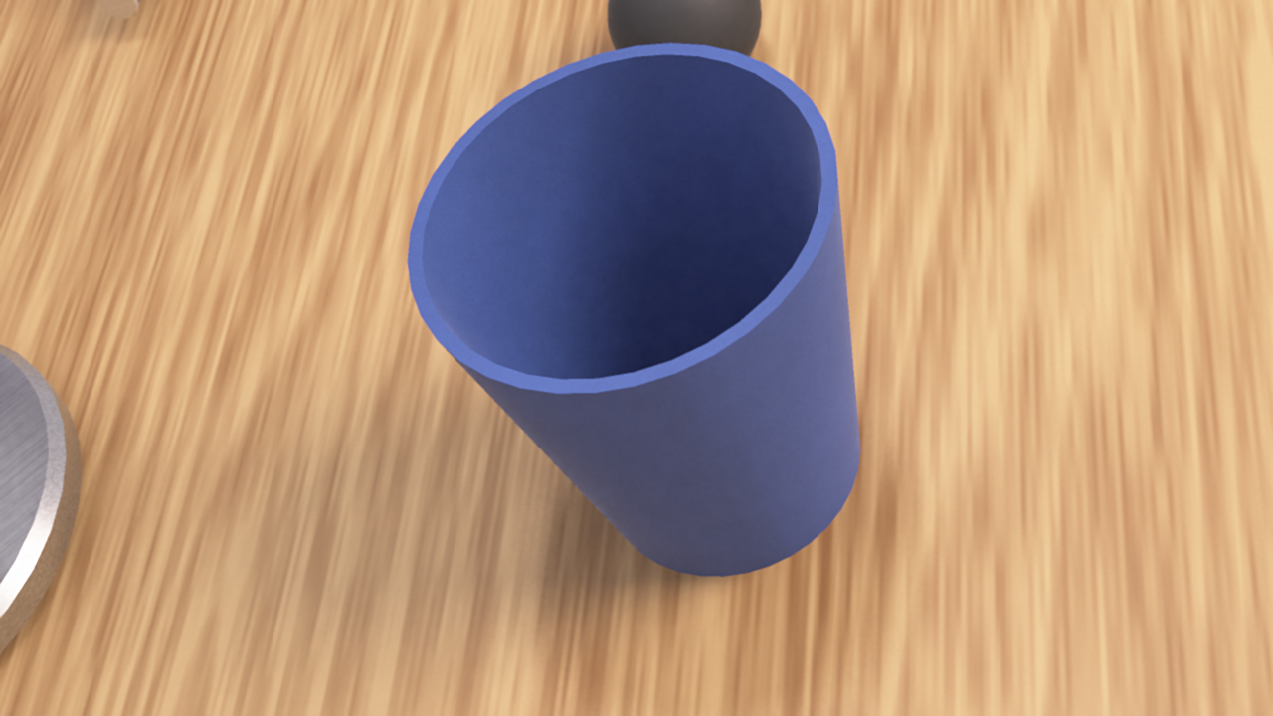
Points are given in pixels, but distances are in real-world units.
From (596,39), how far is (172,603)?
0.624 feet

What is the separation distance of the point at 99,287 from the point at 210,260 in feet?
0.108

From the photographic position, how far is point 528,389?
1.099 ft

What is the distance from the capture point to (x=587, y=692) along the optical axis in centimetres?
40.0

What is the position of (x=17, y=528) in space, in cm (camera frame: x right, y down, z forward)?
(-14.9, 4.1, 45.4)

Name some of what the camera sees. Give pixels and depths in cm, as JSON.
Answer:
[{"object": "cup", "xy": [643, 270], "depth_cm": 41.6}]

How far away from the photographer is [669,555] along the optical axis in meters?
0.402

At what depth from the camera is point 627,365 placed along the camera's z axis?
42.9cm

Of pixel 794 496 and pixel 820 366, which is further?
pixel 794 496

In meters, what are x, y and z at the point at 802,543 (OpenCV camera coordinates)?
(0.036, 0.040, 0.404)

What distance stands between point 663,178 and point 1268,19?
0.163 metres

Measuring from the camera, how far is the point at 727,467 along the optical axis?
363 millimetres

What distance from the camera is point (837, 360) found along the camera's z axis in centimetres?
36.9

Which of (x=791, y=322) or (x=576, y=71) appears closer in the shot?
(x=791, y=322)

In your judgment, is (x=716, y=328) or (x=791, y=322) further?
(x=716, y=328)

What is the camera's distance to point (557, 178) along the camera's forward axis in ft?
1.290

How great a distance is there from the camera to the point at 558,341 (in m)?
0.409

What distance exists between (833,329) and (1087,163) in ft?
0.385
